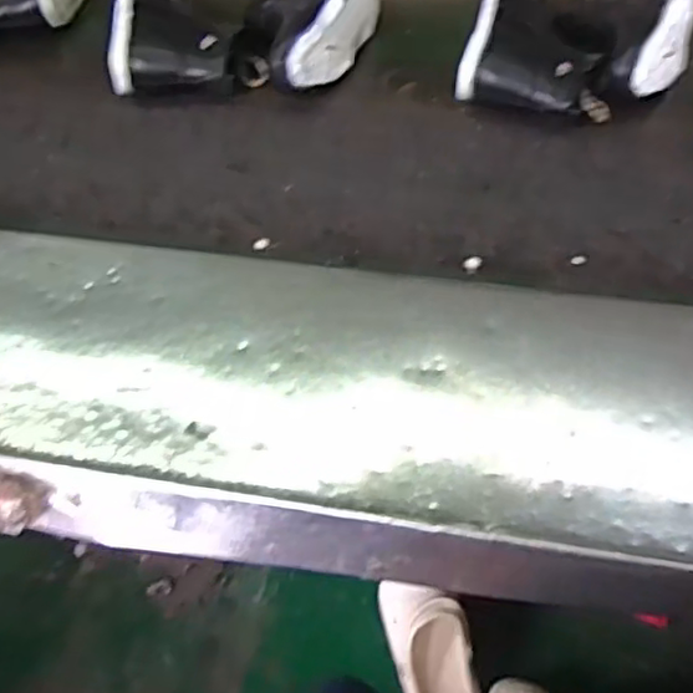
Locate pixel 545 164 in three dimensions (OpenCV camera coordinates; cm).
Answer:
(22.1, -20.4, 80.9)

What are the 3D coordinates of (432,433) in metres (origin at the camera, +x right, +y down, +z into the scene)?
(0.063, 0.059, 0.558)

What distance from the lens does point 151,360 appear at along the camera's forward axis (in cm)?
62.1

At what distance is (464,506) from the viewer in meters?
0.52

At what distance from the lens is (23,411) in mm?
603

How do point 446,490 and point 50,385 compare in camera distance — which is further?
point 50,385

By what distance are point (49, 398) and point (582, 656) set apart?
904 millimetres

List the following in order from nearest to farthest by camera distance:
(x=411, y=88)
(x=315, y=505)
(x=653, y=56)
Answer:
(x=315, y=505) < (x=653, y=56) < (x=411, y=88)

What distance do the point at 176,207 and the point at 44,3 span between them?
17.46 inches

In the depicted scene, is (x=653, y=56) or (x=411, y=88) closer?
(x=653, y=56)

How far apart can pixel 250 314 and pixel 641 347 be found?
1.037ft

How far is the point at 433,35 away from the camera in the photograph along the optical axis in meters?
0.99

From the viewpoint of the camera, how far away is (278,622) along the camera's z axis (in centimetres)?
112.9

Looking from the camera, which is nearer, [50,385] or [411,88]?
[50,385]

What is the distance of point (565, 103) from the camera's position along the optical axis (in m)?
0.82

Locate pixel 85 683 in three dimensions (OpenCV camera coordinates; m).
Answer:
(-0.364, 0.463, 1.163)

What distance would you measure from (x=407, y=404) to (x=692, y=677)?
0.86m

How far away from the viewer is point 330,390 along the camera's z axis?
58.5 cm

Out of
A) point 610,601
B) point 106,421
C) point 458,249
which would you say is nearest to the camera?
point 106,421

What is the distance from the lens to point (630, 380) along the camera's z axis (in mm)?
571

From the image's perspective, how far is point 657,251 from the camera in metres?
0.70

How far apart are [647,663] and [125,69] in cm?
110.4

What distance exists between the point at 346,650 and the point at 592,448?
0.74 metres
